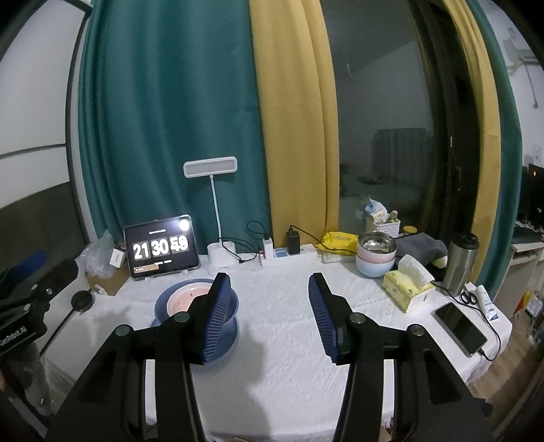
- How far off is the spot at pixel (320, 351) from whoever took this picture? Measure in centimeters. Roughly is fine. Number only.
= 34
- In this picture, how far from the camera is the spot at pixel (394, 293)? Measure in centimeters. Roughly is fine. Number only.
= 42
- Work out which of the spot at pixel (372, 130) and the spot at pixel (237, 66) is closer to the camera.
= spot at pixel (237, 66)
